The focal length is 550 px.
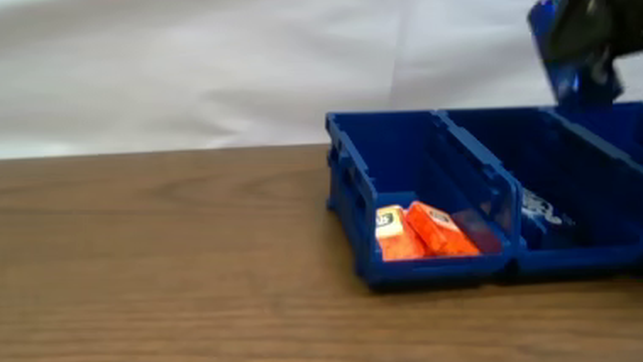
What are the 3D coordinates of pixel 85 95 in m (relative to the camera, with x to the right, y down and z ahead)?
(-0.243, -0.089, 0.547)

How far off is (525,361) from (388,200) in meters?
0.20

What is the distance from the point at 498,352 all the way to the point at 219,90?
14.45 inches

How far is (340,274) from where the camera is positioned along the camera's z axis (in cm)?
41.8

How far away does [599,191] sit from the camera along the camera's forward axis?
0.44 metres

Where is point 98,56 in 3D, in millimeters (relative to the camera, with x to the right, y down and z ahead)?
(-221, -124, 533)

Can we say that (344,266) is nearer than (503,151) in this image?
Yes

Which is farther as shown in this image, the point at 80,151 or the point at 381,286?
the point at 80,151

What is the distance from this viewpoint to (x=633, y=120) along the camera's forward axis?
1.724 feet

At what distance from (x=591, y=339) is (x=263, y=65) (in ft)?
1.24

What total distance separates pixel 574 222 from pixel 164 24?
0.40 metres

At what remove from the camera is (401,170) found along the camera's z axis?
51.0 centimetres

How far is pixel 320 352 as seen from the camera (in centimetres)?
34.1

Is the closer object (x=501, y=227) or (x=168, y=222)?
(x=501, y=227)

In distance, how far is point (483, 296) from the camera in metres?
0.40

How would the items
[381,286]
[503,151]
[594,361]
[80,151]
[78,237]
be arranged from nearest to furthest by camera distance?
1. [594,361]
2. [381,286]
3. [78,237]
4. [503,151]
5. [80,151]

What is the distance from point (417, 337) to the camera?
360 millimetres

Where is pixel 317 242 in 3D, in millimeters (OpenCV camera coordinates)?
(-4, 52, 456)

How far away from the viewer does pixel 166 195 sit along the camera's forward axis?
0.52 meters

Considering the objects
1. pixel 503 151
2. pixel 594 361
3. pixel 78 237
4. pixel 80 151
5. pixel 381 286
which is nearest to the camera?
pixel 594 361

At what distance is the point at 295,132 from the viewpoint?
61.0cm

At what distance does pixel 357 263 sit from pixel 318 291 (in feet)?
0.12

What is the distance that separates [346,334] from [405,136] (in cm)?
20.4
